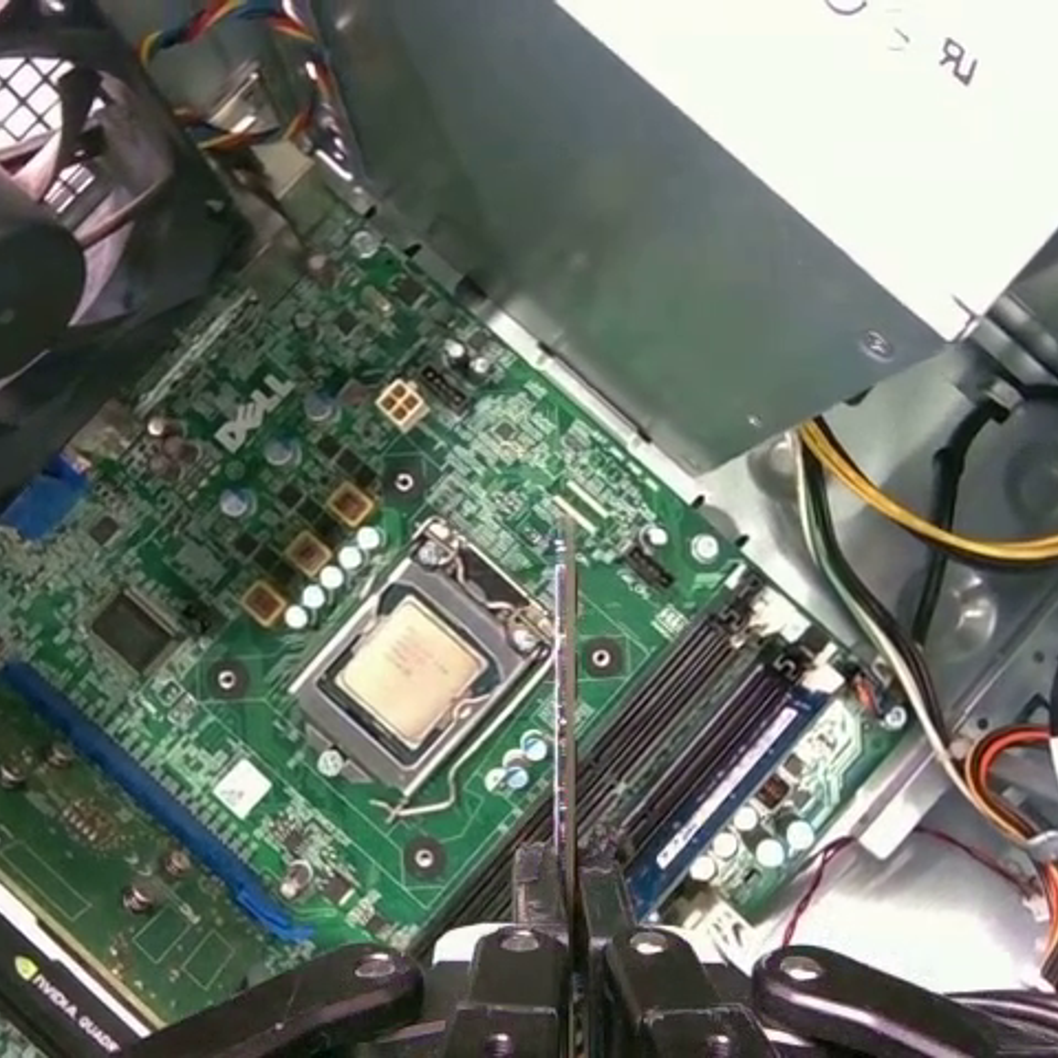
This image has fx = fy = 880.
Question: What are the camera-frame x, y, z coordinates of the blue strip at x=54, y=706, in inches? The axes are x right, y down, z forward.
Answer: (-4.9, 1.8, 9.3)

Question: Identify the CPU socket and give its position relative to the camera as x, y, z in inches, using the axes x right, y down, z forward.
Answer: (-0.8, 1.2, 9.6)

